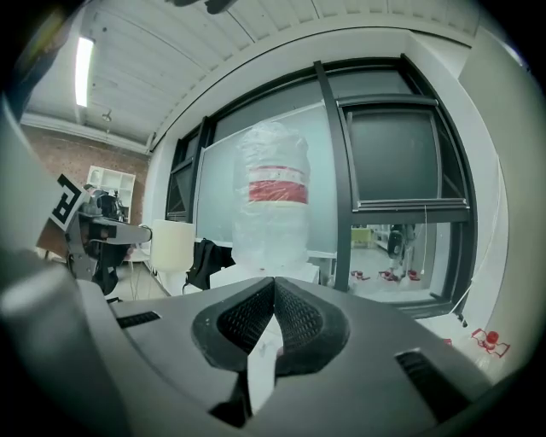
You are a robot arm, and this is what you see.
<question>How far away from the viewer does the spot at (297,171) sit? Answer in m.</question>
<answer>0.35</answer>
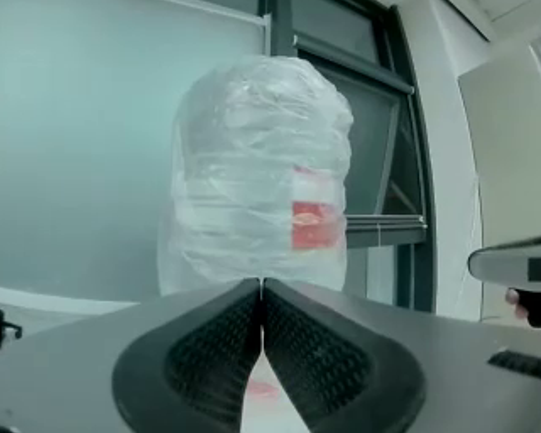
<question>How far away from the viewer does the spot at (122,305) sit? Answer in m.</question>
<answer>0.74</answer>
